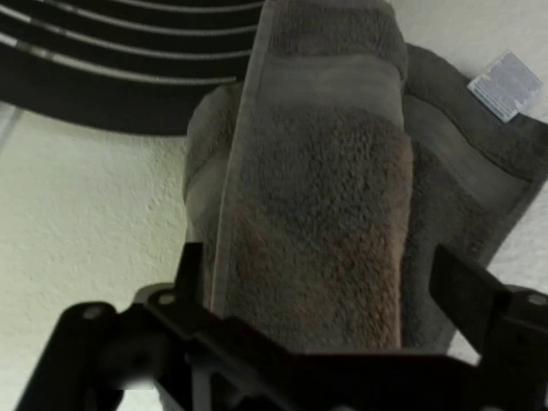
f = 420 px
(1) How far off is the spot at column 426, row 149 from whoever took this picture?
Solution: Roughly 33.9cm.
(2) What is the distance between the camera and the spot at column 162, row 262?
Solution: 41.1cm from the camera.
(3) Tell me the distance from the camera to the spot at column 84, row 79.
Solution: Somewhere near 40.1cm.
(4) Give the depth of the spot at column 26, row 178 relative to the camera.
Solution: I'd say 50.2cm.
